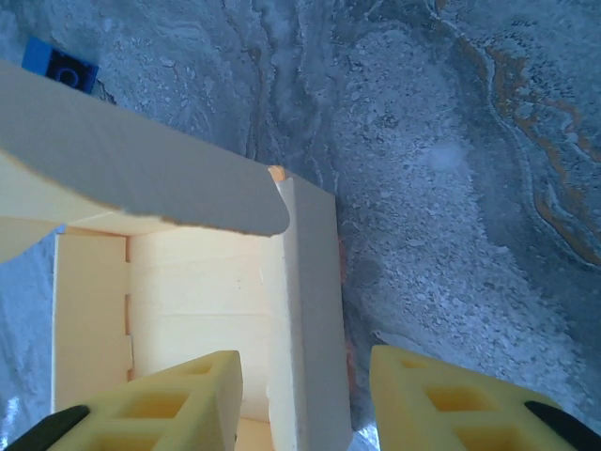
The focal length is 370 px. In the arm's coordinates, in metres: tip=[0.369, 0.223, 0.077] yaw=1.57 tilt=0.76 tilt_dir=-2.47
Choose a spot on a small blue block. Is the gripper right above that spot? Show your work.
Small blue block: pixel (42, 60)
Where the gripper would land: (384, 330)
Gap right in the picture ~ -0.217 m
Gap up in the picture ~ 0.170 m
Picture right, in the arm's axes = (cos(yaw), sin(yaw)) = (cos(1.57), sin(1.57)) = (0.001, 1.000)
Picture up, in the arm's axes = (-sin(yaw), cos(yaw)) = (-1.000, 0.001)
Move = gap right * picture right + gap up * picture up = -0.217 * (0.001, 1.000) + 0.170 * (-1.000, 0.001) = (-0.170, -0.217) m
Goal = tip + move = (0.369, 0.223) + (-0.170, -0.217) = (0.199, 0.006) m
Length of the move = sqrt((-0.170)**2 + (-0.217)**2) = 0.276 m
Lined up (within 0.02 m)? 0.276 >= 0.02, so no
